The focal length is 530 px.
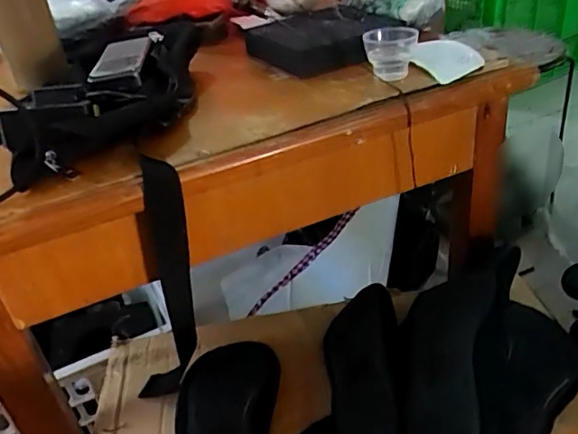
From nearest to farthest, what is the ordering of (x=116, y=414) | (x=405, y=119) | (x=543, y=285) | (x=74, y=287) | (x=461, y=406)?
1. (x=461, y=406)
2. (x=74, y=287)
3. (x=405, y=119)
4. (x=116, y=414)
5. (x=543, y=285)

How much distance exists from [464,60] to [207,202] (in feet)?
1.07

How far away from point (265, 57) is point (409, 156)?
0.22 meters

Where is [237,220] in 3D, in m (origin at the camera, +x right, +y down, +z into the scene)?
(-0.050, 0.003, 0.519)

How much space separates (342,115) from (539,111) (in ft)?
4.76

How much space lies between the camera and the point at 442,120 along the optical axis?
0.55 meters

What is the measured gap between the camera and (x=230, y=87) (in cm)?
61.2

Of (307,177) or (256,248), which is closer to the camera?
(307,177)

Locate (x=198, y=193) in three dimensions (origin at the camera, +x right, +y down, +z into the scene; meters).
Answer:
(-0.080, -0.020, 0.469)

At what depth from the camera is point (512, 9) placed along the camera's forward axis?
1.68m

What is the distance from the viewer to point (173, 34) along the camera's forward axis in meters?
0.60

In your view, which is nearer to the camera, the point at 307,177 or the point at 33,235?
the point at 33,235

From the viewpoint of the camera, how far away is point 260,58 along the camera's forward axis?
65.8 centimetres

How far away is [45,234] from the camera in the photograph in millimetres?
424

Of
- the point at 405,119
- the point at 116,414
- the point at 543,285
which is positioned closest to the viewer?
the point at 405,119

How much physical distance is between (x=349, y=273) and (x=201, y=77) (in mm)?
506

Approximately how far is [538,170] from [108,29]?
92.6cm

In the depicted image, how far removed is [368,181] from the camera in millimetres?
560

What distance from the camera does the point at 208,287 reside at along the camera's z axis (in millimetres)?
1157

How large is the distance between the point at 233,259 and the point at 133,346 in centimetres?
47.4

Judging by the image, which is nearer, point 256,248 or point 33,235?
point 33,235

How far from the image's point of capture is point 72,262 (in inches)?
18.41

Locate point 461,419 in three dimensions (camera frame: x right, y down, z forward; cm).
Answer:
(12.9, 15.2, 40.1)
